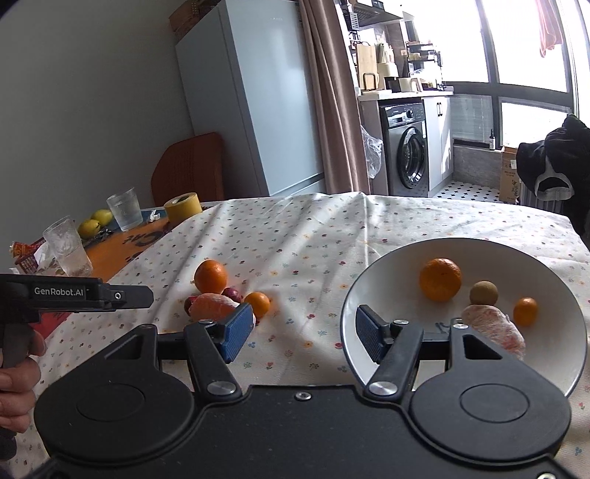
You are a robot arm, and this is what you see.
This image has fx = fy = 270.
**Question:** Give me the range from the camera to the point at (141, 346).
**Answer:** 75 mm

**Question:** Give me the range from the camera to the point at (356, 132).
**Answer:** 1217 mm

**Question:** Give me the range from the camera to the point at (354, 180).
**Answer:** 1293 mm

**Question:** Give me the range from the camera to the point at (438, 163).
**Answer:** 2087 mm

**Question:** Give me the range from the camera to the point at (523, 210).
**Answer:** 346 mm

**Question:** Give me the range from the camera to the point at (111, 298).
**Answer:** 163 mm

